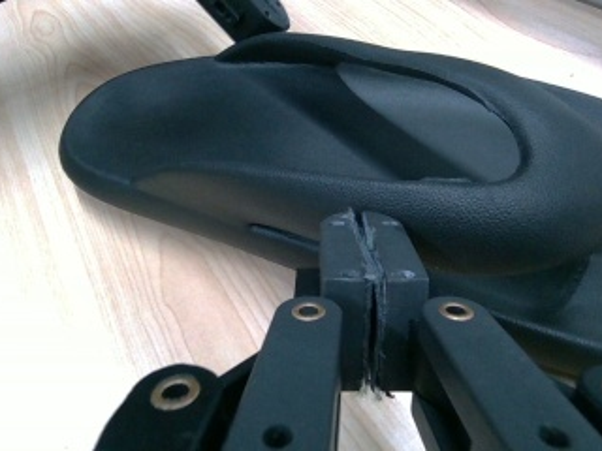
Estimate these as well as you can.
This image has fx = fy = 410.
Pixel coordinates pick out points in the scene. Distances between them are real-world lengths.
Question: Measure how far the spot at pixel (516, 186) and the spot at pixel (367, 134) are from each other.
Answer: That's roughly 8.0 cm.

Question: How far is the spot at pixel (450, 213) from where the picture was taken?
Answer: It's about 9.2 cm away.

Question: How far is the spot at pixel (561, 153) from where the picture was taken?
Answer: Around 9.7 cm.

Question: Report the depth value at the spot at pixel (367, 134).
Answer: Roughly 16.2 cm.

